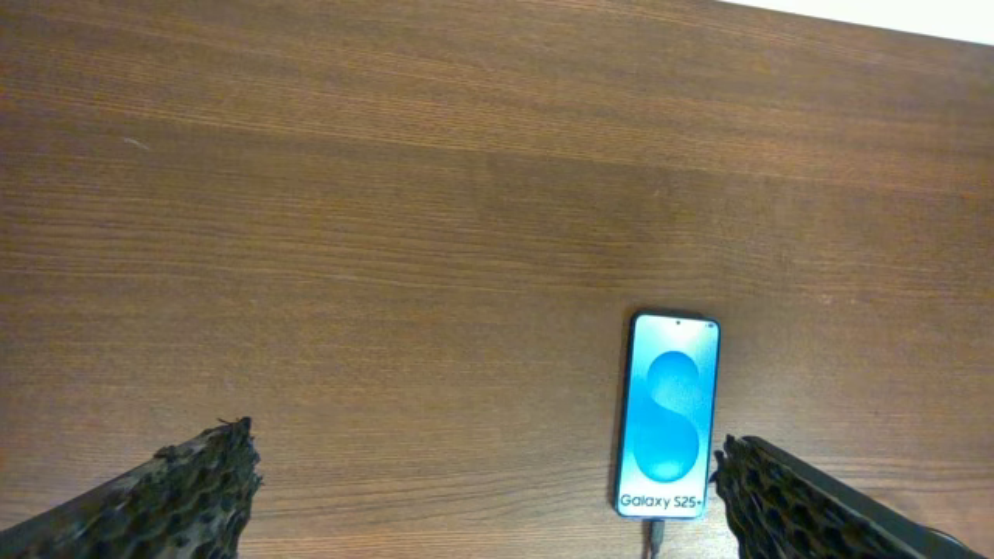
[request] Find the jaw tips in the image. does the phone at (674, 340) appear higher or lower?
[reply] higher
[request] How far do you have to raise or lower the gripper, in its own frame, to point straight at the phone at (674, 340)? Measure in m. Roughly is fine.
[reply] 0.15 m down
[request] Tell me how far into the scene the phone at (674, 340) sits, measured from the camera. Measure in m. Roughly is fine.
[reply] approximately 0.40 m
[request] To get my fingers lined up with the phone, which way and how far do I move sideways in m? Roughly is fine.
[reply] 0.14 m right
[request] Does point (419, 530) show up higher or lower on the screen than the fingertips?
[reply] lower
